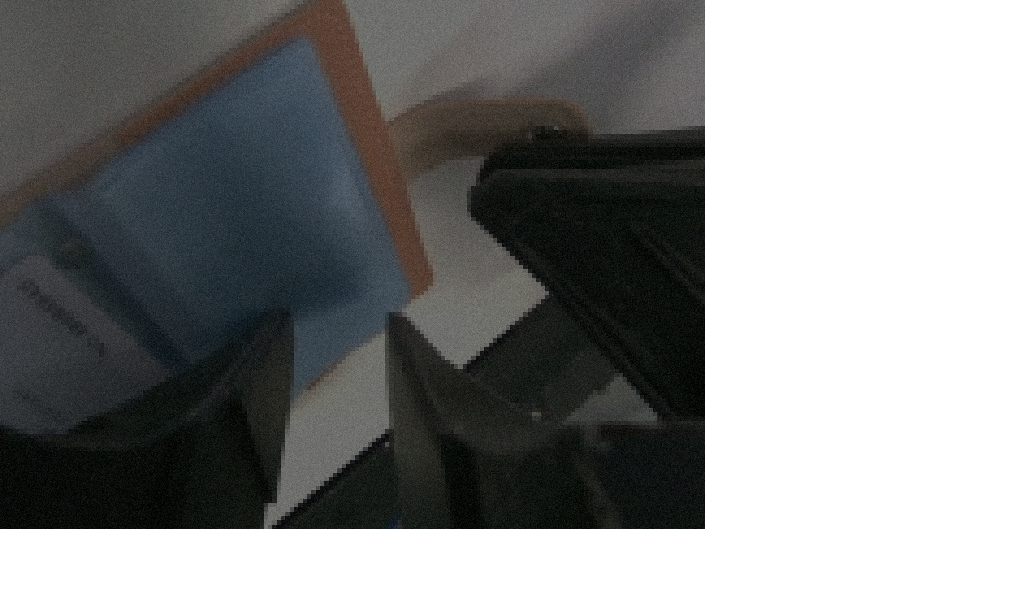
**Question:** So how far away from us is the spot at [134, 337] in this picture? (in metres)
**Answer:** 0.126 m

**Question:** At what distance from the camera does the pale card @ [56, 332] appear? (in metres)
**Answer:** 0.115 m

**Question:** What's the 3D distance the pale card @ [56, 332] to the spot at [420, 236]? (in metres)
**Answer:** 0.108 m

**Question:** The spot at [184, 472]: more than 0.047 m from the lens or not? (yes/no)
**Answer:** Yes

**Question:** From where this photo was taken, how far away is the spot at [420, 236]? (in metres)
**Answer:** 0.177 m

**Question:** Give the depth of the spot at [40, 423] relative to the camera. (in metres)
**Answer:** 0.122 m

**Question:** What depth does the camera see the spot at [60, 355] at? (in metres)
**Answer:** 0.118 m

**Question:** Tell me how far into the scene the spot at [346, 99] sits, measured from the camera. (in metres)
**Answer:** 0.136 m

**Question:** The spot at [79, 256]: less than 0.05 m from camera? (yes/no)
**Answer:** No

